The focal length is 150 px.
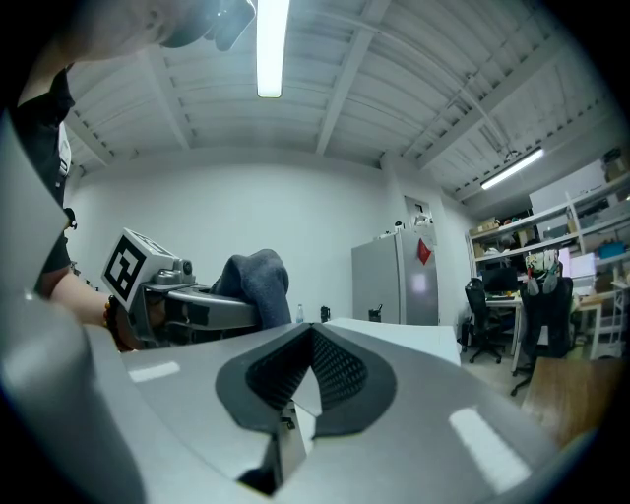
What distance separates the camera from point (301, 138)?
5.270ft

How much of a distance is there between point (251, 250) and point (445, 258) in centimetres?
225.7

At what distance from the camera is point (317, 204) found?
4.965ft

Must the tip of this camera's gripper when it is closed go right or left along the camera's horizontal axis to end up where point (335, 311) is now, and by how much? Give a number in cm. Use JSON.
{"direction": "right", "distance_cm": 20.8}

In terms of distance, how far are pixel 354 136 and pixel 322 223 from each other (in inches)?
49.50

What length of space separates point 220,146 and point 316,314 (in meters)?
2.20

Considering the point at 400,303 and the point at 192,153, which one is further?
the point at 192,153

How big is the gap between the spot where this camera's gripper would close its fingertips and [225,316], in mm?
83

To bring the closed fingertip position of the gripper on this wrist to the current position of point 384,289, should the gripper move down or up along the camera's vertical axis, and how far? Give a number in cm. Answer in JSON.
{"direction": "down", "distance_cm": 23.0}

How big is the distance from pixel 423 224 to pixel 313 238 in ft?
4.38

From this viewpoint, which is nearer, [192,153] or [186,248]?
[186,248]

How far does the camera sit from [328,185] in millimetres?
1596

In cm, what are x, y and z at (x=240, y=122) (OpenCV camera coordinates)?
(-84.8, -148.1, 129.6)

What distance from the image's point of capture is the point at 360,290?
1.21m

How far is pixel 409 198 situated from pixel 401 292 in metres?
1.31

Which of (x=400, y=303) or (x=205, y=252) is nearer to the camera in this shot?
(x=400, y=303)

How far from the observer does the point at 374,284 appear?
1.07 meters

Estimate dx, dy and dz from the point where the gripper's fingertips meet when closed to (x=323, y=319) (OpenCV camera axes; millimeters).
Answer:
(92, 564, 1139)

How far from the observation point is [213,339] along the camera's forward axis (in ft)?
0.48

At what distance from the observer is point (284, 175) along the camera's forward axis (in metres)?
1.50

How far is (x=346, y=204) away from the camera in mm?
1597

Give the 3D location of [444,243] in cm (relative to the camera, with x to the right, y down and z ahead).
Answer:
(171.1, -8.5, 157.1)

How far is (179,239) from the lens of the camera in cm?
113.1

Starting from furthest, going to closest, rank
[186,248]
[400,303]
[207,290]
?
1. [186,248]
2. [400,303]
3. [207,290]

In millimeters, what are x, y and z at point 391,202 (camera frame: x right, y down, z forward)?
(974, -602, 1693)

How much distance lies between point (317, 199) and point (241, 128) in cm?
130.0

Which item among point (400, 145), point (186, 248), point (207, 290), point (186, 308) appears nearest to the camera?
point (186, 308)
